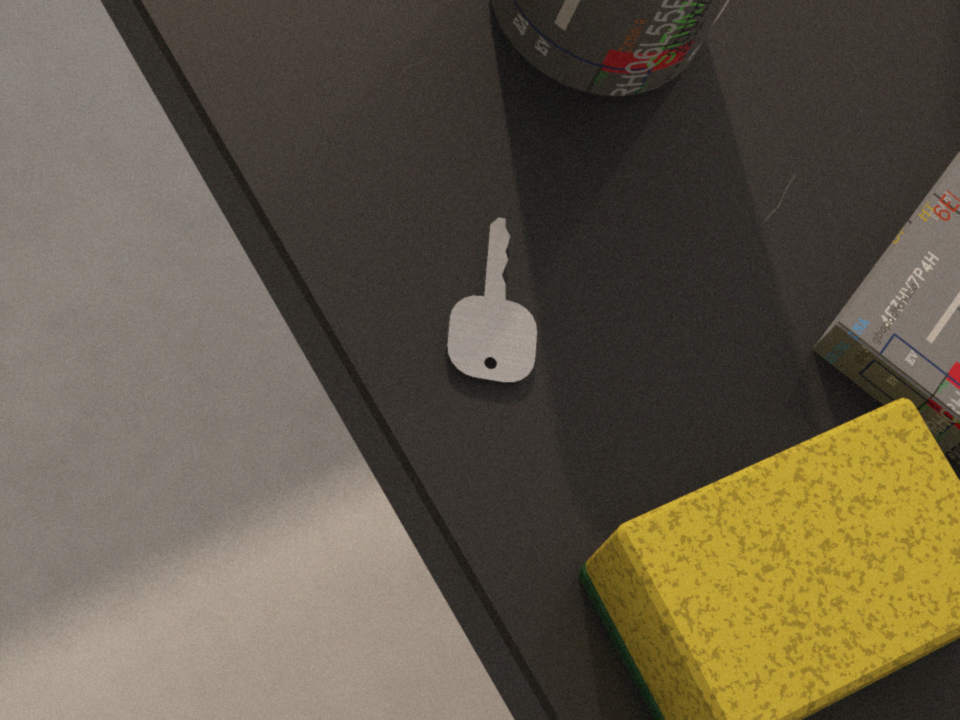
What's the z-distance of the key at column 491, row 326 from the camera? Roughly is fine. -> approximately 23in
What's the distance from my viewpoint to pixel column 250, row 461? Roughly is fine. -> approximately 48in
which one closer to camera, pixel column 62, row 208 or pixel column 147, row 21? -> pixel column 147, row 21
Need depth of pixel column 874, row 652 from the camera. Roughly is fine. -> approximately 21in
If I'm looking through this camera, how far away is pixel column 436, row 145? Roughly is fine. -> approximately 24in
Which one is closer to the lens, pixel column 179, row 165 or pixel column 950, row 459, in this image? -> pixel column 950, row 459
